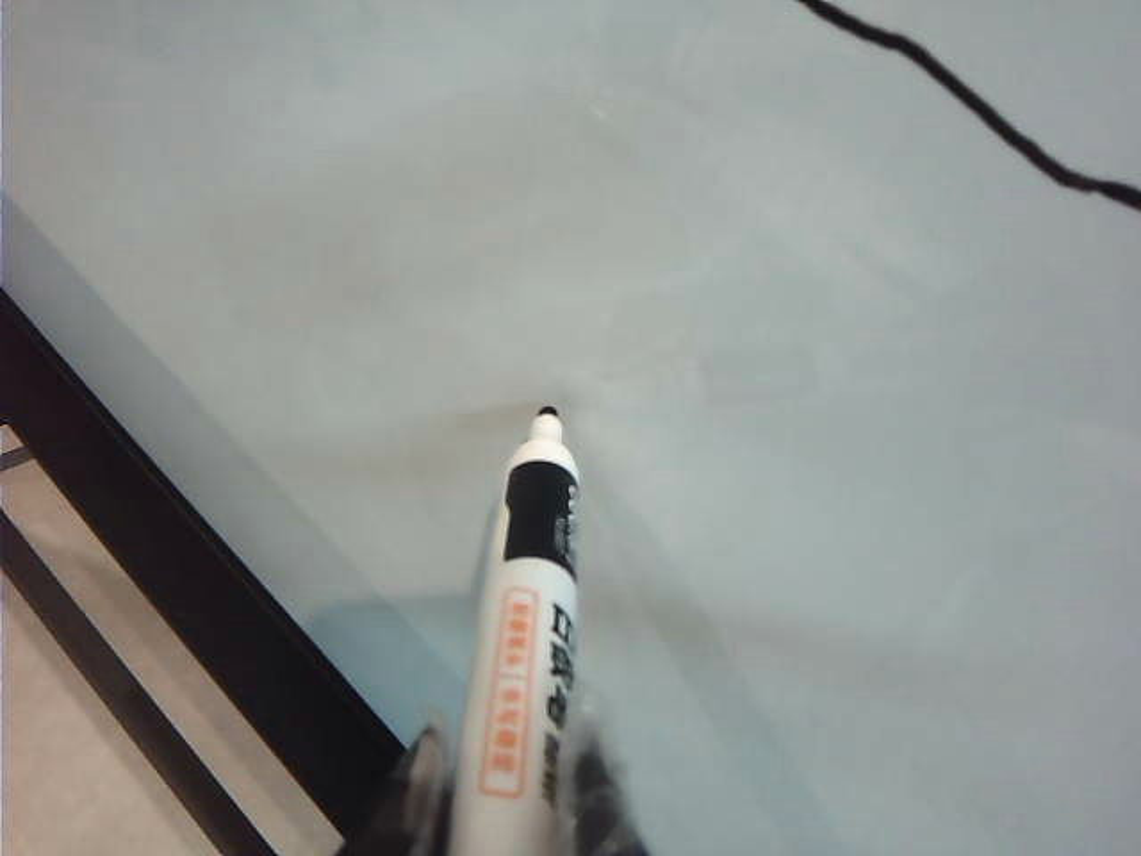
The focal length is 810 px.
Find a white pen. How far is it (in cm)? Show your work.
Pixel: (521, 678)
Opposite edges: (479, 628), (574, 640)
Apparent size = sqrt((574 - 479)**2 + (640 - 628)**2) = 96 px
True size ~ 1.3 cm
Distance from the camera = focal length * true size / apparent size = 810 * 1.3 / 96 = 11.0 cm
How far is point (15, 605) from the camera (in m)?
0.454
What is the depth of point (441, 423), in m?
0.218
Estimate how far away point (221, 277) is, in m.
0.264
